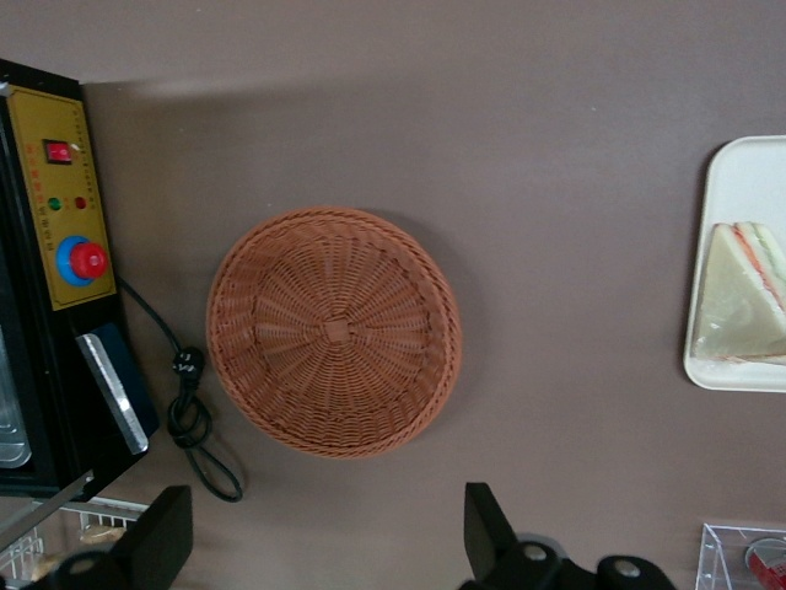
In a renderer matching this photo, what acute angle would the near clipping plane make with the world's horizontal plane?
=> about 15°
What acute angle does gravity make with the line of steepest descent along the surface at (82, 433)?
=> about 4°
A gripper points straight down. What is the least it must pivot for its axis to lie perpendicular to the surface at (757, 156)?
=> about 1°
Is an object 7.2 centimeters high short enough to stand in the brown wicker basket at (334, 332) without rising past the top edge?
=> no
